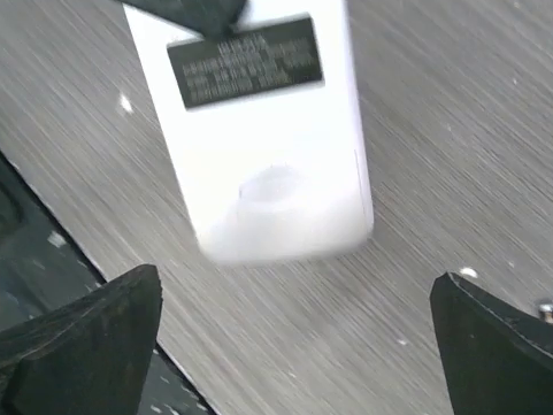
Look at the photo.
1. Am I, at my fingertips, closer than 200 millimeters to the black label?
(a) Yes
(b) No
a
